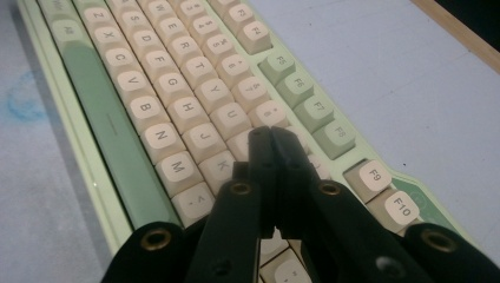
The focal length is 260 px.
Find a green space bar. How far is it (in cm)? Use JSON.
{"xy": [140, 191], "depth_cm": 11.2}
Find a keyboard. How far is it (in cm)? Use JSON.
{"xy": [173, 73], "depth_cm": 14.5}
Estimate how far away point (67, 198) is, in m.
0.130
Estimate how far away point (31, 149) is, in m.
0.138
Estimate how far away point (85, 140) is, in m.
0.126
